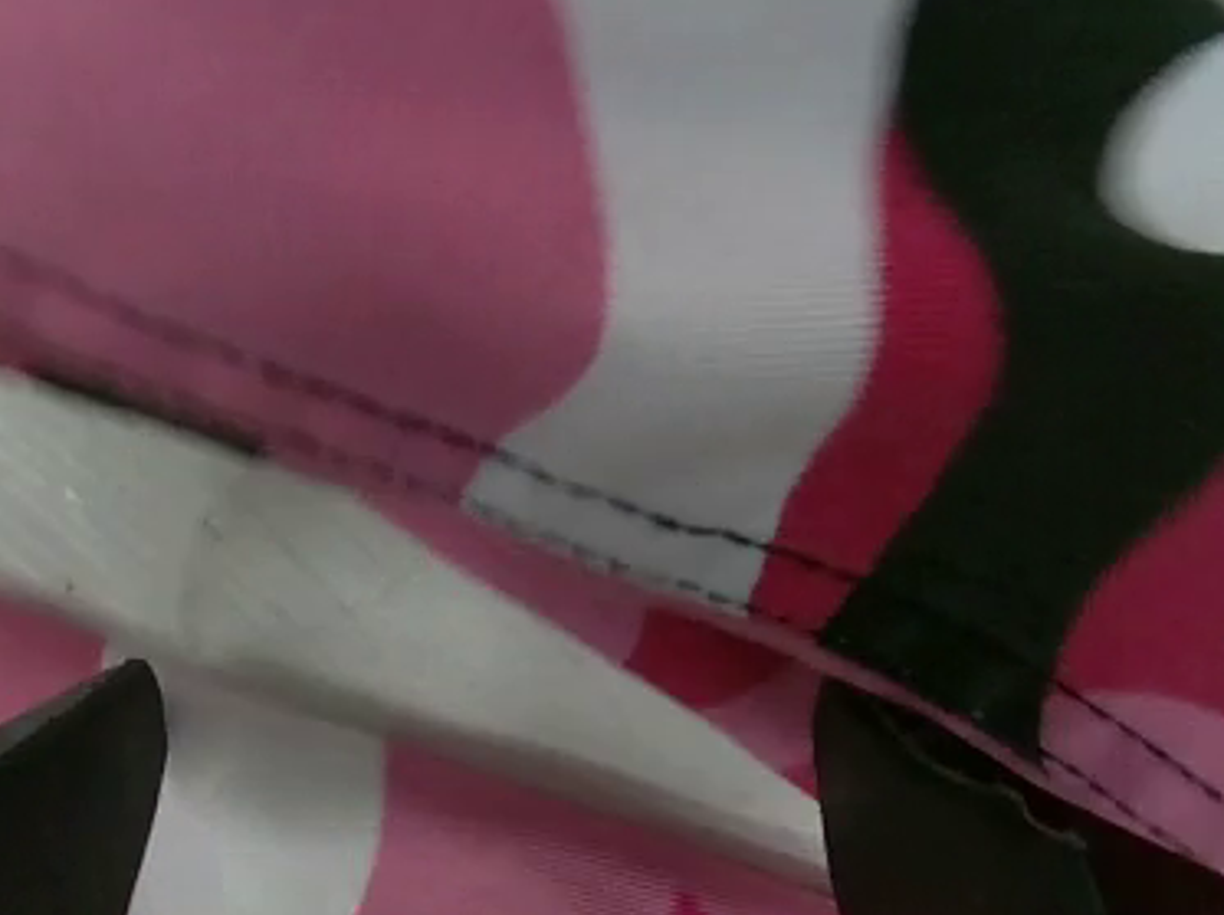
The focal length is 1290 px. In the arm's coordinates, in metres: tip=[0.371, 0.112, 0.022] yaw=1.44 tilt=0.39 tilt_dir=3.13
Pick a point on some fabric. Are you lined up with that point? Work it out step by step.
Fabric: pixel (753, 185)
Spot straight below the gripper: (488, 675)
Gap right in the image ≈ 0.027 m
Gap up in the image ≈ 0.059 m
Image right, in the arm's axes = (cos(yaw), sin(yaw)) = (cos(1.44), sin(1.44)) = (0.130, 0.991)
Image up, in the arm's axes = (-sin(yaw), cos(yaw)) = (-0.991, 0.130)
Move = gap right · image right + gap up · image up = 0.027 · (0.130, 0.991) + 0.059 · (-0.991, 0.130) = (-0.055, 0.034) m
Goal = tip + move = (0.371, 0.112) + (-0.055, 0.034) = (0.316, 0.146) m
Length of the move = √((-0.055)² + 0.034²) = 0.065 m
Lined up (within 0.02 m)? 0.065 ≥ 0.02, so no
